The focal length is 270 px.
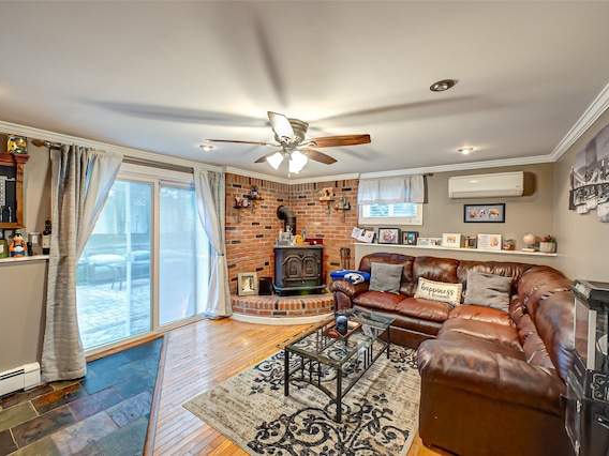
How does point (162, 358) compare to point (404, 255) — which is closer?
point (162, 358)

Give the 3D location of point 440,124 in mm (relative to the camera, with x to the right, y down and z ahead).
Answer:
(1144, -874, 2272)

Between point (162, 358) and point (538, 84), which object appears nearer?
point (538, 84)

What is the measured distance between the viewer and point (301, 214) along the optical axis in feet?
17.2

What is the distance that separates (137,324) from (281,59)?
11.6 feet

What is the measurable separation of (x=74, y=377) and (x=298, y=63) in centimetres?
333

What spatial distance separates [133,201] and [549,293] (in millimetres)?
4326

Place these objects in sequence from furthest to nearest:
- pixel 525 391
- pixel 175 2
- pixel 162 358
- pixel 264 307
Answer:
pixel 264 307, pixel 162 358, pixel 525 391, pixel 175 2

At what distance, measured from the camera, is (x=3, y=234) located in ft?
7.66

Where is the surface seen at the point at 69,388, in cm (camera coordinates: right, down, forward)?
(-212, 145, 239)

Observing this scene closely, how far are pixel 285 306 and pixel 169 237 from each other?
1.90 meters

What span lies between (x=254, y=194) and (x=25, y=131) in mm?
2693

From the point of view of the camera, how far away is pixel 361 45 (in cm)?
125

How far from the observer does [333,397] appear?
82.3 inches

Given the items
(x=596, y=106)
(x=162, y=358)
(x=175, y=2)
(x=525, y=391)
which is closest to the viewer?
(x=175, y=2)

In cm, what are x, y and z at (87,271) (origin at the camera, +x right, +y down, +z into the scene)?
(-239, 48, 292)

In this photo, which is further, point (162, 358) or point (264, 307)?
point (264, 307)

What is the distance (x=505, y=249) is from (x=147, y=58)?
13.8 ft

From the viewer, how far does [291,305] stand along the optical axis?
12.8ft

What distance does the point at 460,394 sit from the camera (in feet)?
5.50

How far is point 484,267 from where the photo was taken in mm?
3453

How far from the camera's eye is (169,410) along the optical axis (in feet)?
6.89

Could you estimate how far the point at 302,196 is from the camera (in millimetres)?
5211
